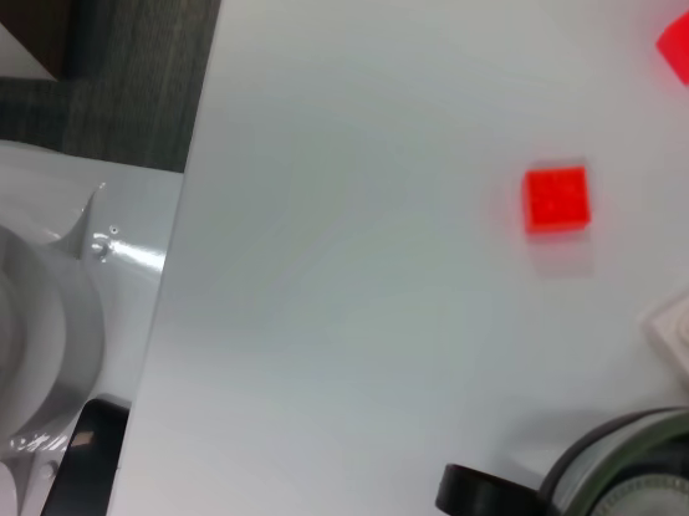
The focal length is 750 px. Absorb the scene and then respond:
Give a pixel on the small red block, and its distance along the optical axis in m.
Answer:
(557, 199), 0.209 m

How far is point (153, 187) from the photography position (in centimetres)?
81.8

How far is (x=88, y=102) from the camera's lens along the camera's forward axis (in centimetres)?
96.9

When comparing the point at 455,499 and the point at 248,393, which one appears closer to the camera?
the point at 455,499

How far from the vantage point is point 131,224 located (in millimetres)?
808

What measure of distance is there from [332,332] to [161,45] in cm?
84.4

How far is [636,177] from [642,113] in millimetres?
19

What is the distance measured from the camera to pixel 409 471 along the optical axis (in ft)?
0.69

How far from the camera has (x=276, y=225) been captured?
8.87 inches

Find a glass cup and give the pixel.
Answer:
(644, 501)

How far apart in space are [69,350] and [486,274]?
2.004 feet

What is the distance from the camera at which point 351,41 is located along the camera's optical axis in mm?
235

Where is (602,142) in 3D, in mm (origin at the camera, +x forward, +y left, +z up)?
(223, -76, 34)

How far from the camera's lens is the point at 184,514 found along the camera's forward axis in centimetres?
21.2

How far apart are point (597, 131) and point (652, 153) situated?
1.7cm

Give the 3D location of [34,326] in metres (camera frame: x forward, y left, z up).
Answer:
(0.704, 0.287, -0.063)

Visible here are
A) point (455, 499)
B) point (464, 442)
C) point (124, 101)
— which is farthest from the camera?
point (124, 101)

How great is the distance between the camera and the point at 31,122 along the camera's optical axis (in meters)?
0.97

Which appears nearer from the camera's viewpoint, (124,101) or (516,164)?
(516,164)
